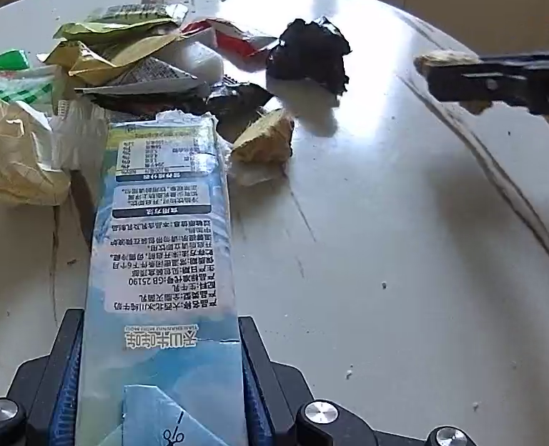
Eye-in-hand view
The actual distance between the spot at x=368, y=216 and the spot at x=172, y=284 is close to 12.7 cm.
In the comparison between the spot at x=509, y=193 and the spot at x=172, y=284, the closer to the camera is the spot at x=172, y=284.
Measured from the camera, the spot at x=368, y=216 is 20.8 cm away.
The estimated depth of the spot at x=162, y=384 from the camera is 8.6 cm.
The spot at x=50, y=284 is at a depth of 16.8 cm.
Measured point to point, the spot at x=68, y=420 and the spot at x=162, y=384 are 2.1 cm apart.
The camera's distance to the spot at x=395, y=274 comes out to 18.7 cm.
